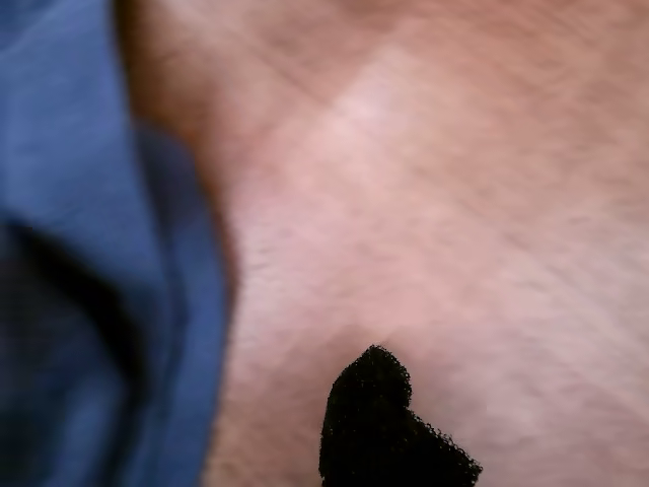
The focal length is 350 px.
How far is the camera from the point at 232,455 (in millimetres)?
96

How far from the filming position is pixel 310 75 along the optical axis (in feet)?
0.326

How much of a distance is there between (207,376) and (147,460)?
0.087 ft

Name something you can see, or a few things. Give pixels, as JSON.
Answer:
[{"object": "cloth", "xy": [91, 303]}]

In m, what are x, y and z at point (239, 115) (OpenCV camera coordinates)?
(-0.023, -0.036, 0.101)

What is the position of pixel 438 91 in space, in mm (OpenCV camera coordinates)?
(31, -40, 96)

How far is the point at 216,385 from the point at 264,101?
7.9 centimetres

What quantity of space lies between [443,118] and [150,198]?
7.9cm

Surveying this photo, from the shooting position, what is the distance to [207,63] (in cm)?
10.3

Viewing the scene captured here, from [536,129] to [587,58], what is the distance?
0.024 meters

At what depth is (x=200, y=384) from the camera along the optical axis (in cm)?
9.4

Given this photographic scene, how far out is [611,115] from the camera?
3.61 inches

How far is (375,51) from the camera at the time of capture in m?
0.098

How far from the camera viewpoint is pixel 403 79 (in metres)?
0.097

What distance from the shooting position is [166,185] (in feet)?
0.299
